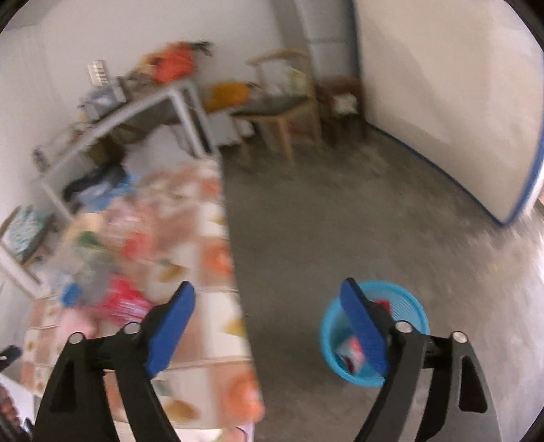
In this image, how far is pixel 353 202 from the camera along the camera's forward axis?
96.2cm

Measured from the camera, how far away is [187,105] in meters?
1.596

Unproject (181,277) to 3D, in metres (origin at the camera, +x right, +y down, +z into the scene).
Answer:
(-0.113, 0.070, 0.251)

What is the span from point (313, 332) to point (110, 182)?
1.454 metres

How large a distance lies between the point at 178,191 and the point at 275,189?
2.588 feet

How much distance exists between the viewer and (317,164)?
1261 mm

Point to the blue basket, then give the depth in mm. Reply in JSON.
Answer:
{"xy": [408, 305], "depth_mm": 411}

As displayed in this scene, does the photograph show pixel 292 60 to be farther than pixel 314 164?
Yes

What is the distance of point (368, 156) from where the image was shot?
121.3 centimetres

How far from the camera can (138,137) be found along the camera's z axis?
4.953ft

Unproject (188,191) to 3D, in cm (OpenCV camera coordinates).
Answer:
(-16.4, -5.8, 40.8)

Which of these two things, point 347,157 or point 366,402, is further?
point 347,157

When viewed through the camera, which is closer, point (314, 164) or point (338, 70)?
point (314, 164)

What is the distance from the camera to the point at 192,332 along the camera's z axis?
0.641 feet

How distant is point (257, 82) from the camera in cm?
193.7

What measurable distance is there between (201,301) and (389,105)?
1645mm

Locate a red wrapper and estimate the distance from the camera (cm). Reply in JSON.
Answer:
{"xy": [351, 352], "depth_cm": 40.2}

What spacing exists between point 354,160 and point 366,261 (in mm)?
711

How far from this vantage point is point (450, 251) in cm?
64.1
